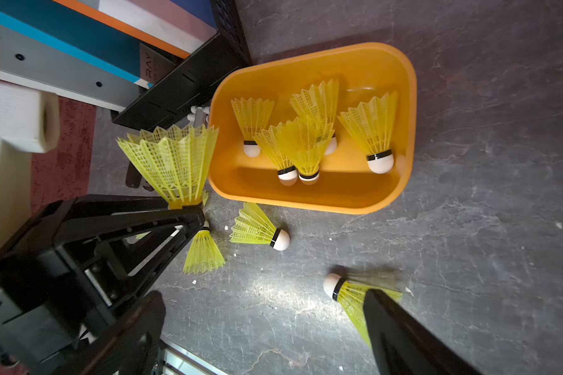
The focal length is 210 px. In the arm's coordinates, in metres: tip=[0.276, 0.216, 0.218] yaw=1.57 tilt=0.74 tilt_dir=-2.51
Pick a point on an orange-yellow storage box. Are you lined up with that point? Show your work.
Orange-yellow storage box: pixel (307, 203)
Going straight down, the gripper lands at: (339, 241)
Error right in the picture ≈ -0.022 m
Error up in the picture ≈ 0.046 m
Picture right, in the arm's axes = (cos(yaw), sin(yaw)) = (cos(1.57), sin(1.57)) = (0.001, 1.000)
Picture up, in the arm's axes = (-sin(yaw), cos(yaw)) = (-1.000, 0.001)
Move = error right * picture right + error up * picture up = -0.022 * (0.001, 1.000) + 0.046 * (-1.000, 0.001) = (-0.046, -0.022) m
Target = tip + move = (0.276, 0.216) + (-0.046, -0.022) = (0.230, 0.194) m
Length of the move = sqrt((-0.046)^2 + (-0.022)^2) = 0.051 m
Lined up (within 0.02 m)? 0.051 >= 0.02, so no
